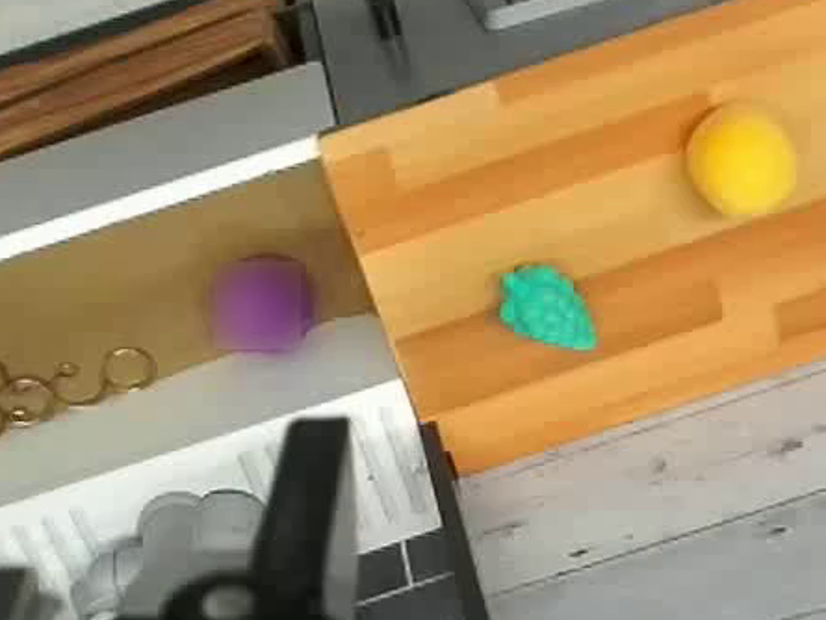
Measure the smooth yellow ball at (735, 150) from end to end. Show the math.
Real span ~ 6.6 cm
Edge pixels: (716, 110), (766, 211)
Span in pixels = sqrt((766 - 716)**2 + (211 - 110)**2) = 113 px
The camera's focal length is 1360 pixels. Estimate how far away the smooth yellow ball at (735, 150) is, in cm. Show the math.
Depth = focal length * real span / span in pixels = 1360 * 6.6 / 113 = 79.4 cm
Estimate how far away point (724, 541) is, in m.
0.774
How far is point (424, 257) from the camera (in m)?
0.803
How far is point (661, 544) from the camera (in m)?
0.787
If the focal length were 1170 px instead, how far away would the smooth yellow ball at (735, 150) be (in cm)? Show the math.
Depth = focal length * real span / span in pixels = 1170 * 6.6 / 113 = 68.3 cm
